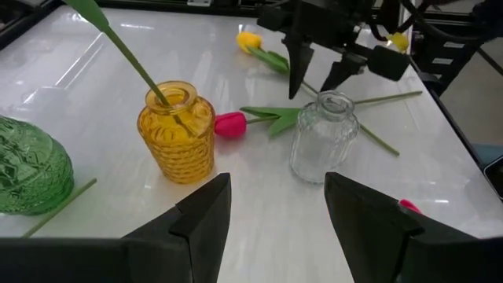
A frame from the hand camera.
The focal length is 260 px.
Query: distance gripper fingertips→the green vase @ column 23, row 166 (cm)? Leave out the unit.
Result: 23.0
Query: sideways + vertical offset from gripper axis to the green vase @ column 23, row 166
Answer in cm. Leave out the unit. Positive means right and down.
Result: (-20.5, 3.5)
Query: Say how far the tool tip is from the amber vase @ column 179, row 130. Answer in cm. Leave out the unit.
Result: 14.4
